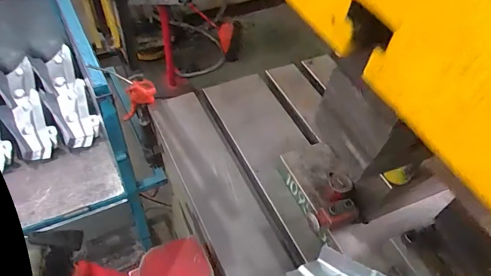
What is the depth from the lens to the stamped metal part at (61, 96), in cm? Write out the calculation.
Edge pixels: (50, 58), (87, 148)
Actual size across the line of sight ≈ 32.6 cm
Size in pixels = √((87 - 50)² + (148 - 58)²) = 97 px
Focal length ≈ 360 px
Distance = focal length × actual size / size in pixels = 360 × 32.6 / 97 = 121.0 cm
